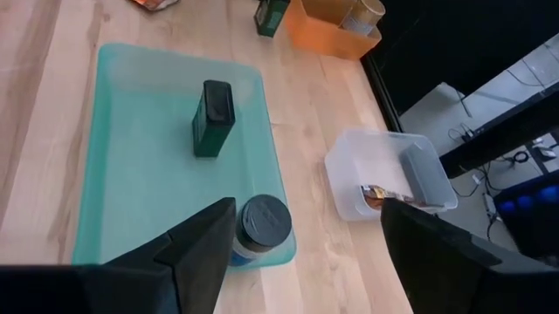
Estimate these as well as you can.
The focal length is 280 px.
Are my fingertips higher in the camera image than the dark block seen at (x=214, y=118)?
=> No.
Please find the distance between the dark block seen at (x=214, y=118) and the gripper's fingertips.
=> 0.210 m.
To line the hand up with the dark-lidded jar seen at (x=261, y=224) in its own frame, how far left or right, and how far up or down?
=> 0.026 m to the left, then 0.073 m down.
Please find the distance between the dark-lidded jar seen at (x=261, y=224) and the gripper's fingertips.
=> 0.124 m.
